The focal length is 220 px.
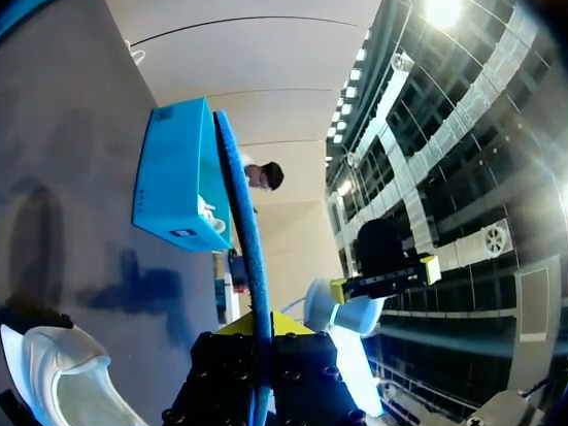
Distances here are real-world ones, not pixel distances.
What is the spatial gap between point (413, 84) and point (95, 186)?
6285 mm

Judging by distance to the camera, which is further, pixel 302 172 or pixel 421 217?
pixel 421 217

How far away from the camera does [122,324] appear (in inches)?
9.71

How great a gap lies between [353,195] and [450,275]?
14.343ft

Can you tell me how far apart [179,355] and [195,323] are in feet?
0.555

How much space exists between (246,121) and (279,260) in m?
1.566

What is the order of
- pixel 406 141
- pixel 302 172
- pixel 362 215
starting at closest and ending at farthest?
pixel 302 172, pixel 406 141, pixel 362 215

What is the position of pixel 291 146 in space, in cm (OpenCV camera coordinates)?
(9.4, -79.7, 255.3)

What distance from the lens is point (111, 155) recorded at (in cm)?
27.6

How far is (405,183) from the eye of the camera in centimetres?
494.2

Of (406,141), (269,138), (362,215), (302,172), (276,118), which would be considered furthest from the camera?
(362,215)

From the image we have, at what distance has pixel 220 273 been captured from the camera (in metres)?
1.731

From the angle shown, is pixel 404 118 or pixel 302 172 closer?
pixel 302 172

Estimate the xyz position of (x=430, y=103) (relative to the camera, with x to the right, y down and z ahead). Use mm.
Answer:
(3516, -2641, 3840)

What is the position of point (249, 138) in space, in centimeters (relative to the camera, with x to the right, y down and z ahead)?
(-38.1, -86.2, 240.1)

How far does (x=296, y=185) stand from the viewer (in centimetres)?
275.5

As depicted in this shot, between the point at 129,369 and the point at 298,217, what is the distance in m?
2.570

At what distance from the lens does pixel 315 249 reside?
8.281 ft

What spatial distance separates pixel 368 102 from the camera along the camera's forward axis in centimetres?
574.9

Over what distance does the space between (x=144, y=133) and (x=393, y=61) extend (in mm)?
5986

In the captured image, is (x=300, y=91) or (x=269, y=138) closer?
(x=300, y=91)

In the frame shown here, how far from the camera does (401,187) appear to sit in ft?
16.729

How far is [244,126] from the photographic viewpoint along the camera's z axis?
7.155 feet
